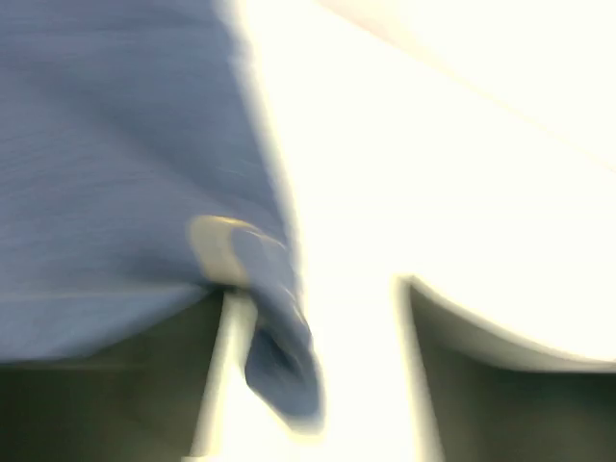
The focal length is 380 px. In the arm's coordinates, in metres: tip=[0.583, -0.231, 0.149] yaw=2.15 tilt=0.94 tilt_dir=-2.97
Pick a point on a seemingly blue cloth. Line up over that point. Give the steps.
Seemingly blue cloth: at (127, 139)
Spot straight below the gripper: (232, 255)
Gap right in the image: about -0.064 m
Gap up in the image: about 0.068 m
Image right, in the arm's axes = (cos(yaw), sin(yaw)) = (cos(2.15), sin(2.15)) = (-0.547, 0.837)
Image up, in the arm's axes = (-sin(yaw), cos(yaw)) = (-0.837, -0.547)
Move = gap right * image right + gap up * image up = -0.064 * (-0.547, 0.837) + 0.068 * (-0.837, -0.547) = (-0.022, -0.091) m
New position = tip + move = (0.583, -0.231) + (-0.022, -0.091) = (0.561, -0.322) m
Distance to move = sqrt((-0.022)^2 + (-0.091)^2) = 0.094 m
Lined up before moving (within 0.02 m)? 0.094 >= 0.02, so no
